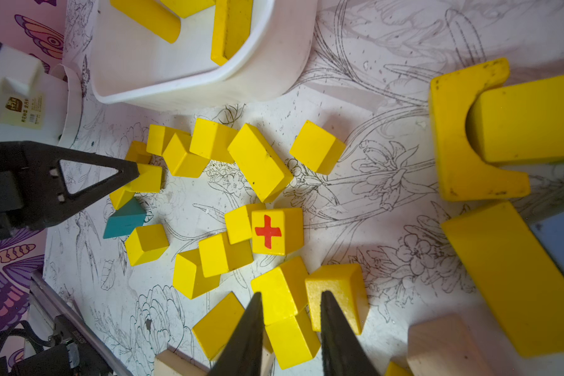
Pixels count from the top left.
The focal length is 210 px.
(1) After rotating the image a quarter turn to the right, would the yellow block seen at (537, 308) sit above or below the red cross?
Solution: below
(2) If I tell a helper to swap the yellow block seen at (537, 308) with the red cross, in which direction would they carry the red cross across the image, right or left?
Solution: right
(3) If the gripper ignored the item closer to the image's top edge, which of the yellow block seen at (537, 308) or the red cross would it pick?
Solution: the yellow block
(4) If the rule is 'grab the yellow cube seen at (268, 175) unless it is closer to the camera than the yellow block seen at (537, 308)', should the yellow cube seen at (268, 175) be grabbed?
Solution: yes
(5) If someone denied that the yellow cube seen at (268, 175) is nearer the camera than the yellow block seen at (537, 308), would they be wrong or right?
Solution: right
